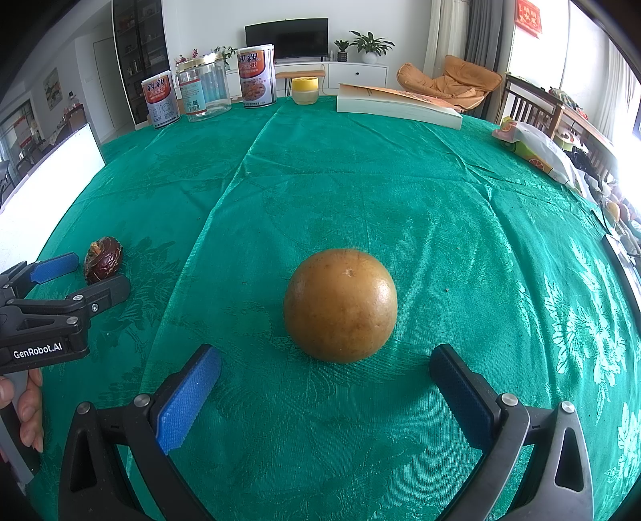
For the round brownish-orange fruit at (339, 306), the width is 44mm.
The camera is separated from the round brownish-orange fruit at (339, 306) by 85mm.
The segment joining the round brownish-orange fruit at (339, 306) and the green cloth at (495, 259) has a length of 134mm.
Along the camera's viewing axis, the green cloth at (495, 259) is 146mm out.
